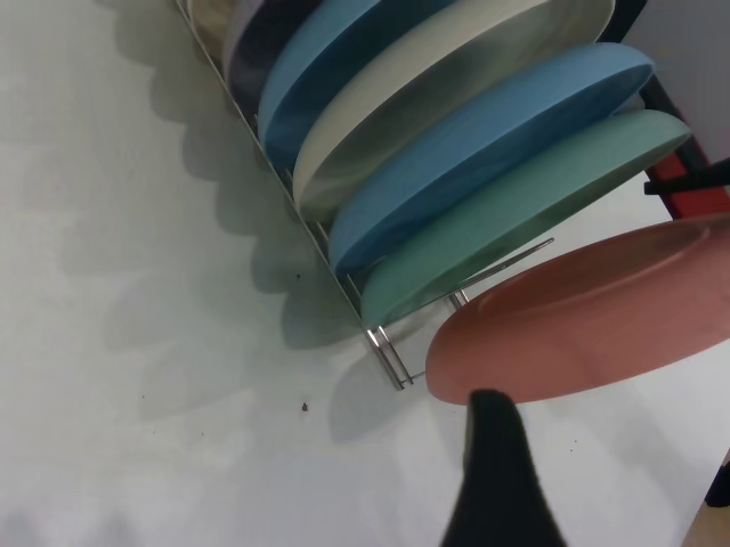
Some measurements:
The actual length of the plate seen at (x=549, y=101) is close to 0.166 m.
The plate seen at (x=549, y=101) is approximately 0.034 m in width.
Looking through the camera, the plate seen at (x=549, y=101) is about 0.285 m away.
